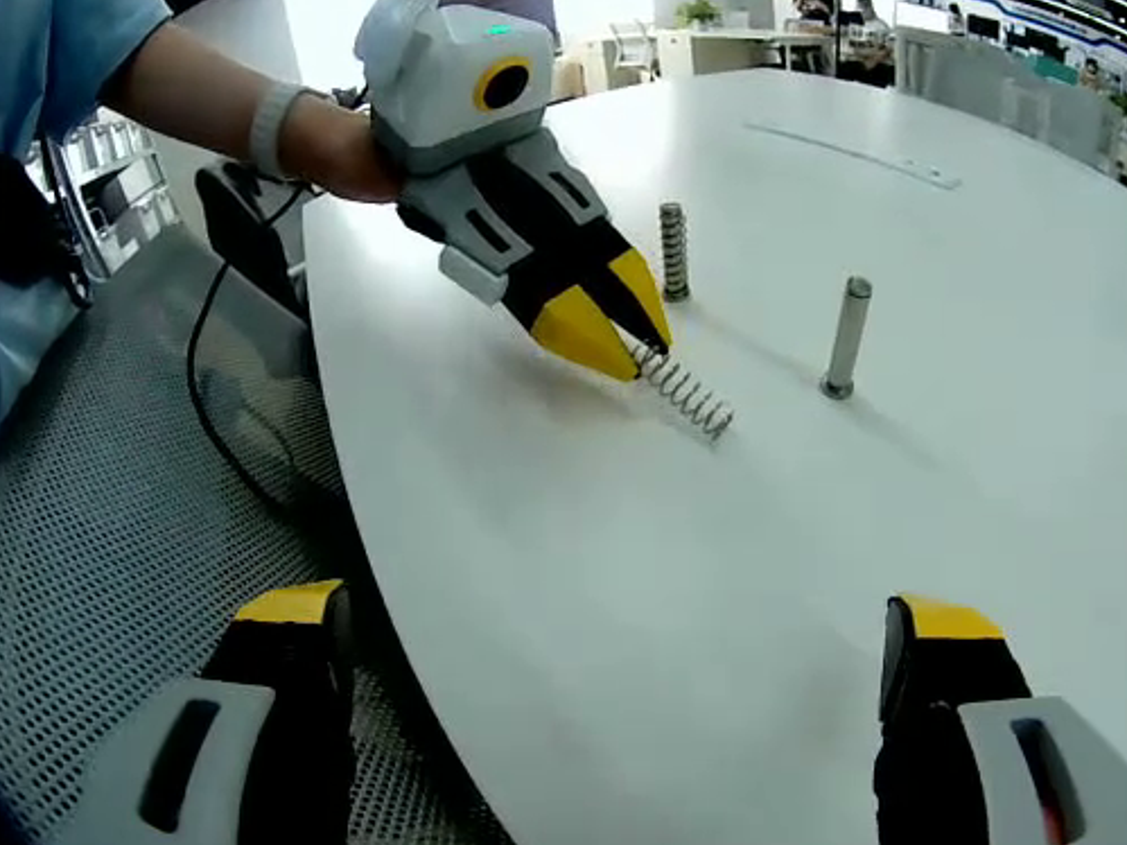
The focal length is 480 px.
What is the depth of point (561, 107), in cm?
83.1
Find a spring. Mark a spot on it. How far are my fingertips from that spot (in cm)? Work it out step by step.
Where the fingertips would meet: at (618, 589), depth ≈ 12.5 cm
Spring: at (665, 376), depth ≈ 21.1 cm
Forward = object depth − fingertip depth = 21.1 − 12.5 = 8.6 cm
Right of the fingertips ≈ 2.3 cm
Down from the fingertips ≈ -5.9 cm
Distance = √(forward² + right² + down²) = √(8.6² + 2.3² + (-5.9)²) = 10.7 cm
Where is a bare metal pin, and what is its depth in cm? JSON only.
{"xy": [836, 382], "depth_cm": 20.6}
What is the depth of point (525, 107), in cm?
19.3
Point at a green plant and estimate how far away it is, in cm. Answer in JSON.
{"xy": [701, 10], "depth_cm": 351.8}
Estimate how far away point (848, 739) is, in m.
0.102
